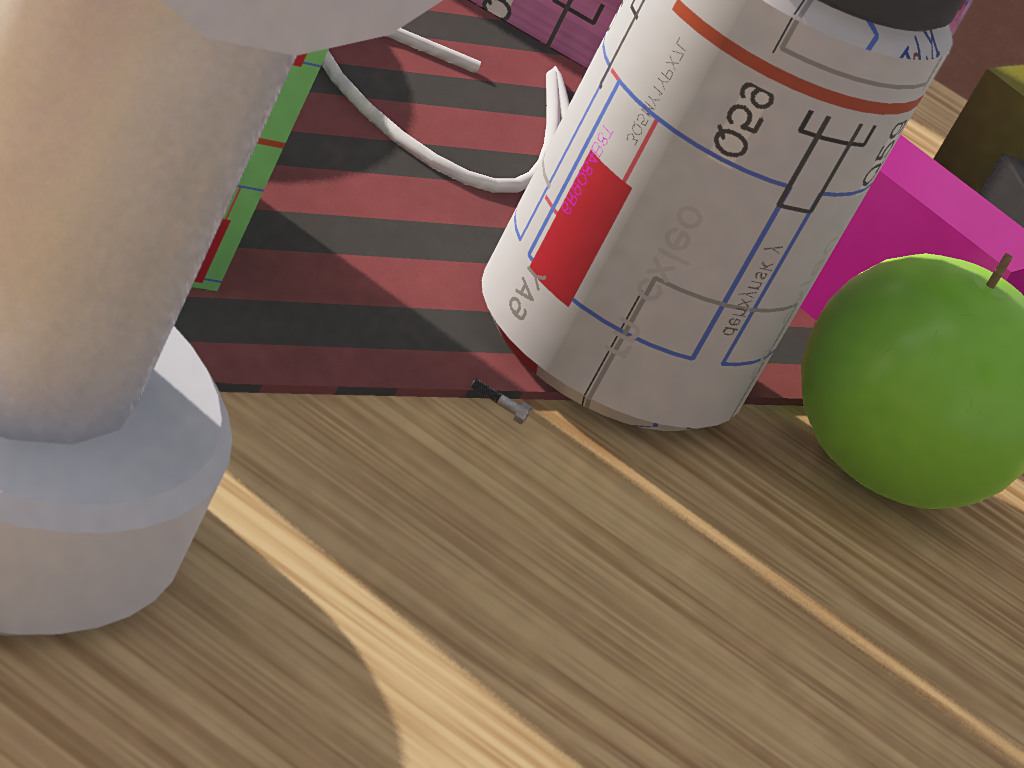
Query: Need depth of pixel (108, 21) from the camera.
Result: roughly 20.2 inches
Query: Is the bolt at (503, 401) at a shallower depth than pixel (201, 495)? Yes or no?
Result: no
Query: Between pixel (201, 495) and the bolt at (503, 401), how far is it?
Result: roughly 6.2 inches
Query: Depth of pixel (952, 89) from the viewer?
Result: roughly 129.2 inches
Query: What's the distance from my viewpoint to pixel (62, 271)?
Result: roughly 21.3 inches
